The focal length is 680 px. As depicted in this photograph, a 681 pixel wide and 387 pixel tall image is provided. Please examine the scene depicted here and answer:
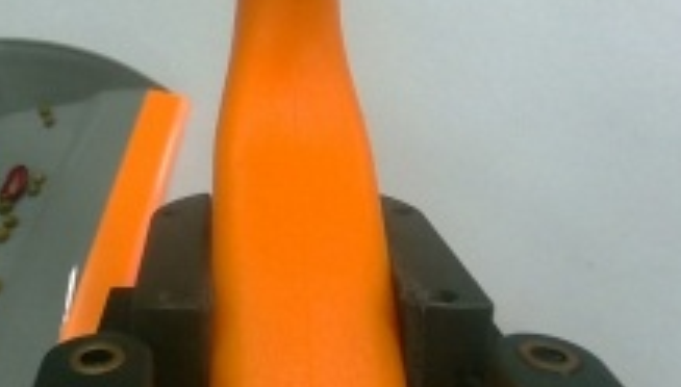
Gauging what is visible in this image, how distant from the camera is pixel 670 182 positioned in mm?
245

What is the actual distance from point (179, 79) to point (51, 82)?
5.2 centimetres

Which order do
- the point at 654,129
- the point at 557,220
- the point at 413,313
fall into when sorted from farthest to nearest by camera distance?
the point at 654,129
the point at 557,220
the point at 413,313

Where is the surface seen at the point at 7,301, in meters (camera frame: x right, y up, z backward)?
(-0.108, -0.035, -0.207)

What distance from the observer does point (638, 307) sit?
21.4 cm

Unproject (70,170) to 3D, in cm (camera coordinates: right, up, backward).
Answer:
(-10.2, 0.9, -24.3)

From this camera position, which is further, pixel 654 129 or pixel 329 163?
pixel 654 129

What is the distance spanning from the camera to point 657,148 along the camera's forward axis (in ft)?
0.83

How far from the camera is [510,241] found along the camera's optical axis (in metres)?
0.23

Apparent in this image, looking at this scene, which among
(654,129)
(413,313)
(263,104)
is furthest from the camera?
(654,129)

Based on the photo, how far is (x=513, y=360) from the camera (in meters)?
0.07

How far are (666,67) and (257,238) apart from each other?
0.794 feet

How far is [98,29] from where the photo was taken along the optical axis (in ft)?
0.97

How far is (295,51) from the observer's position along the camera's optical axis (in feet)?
0.36

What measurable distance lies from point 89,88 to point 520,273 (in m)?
0.18

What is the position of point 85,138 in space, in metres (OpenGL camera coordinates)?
(-0.099, 0.022, -0.254)

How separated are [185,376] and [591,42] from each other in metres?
0.26

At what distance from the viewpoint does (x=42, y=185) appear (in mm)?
238

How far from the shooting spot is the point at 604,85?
27.5 centimetres

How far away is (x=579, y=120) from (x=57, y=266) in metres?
0.19

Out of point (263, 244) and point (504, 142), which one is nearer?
point (263, 244)

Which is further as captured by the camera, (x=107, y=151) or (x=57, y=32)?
(x=57, y=32)

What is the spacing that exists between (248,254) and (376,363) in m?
0.02
